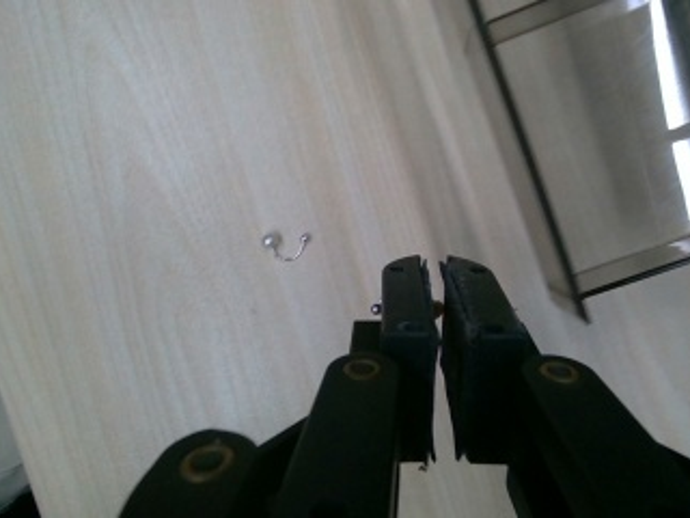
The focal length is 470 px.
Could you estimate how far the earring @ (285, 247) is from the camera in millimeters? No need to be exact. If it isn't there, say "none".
168

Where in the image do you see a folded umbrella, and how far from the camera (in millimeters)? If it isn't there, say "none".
none

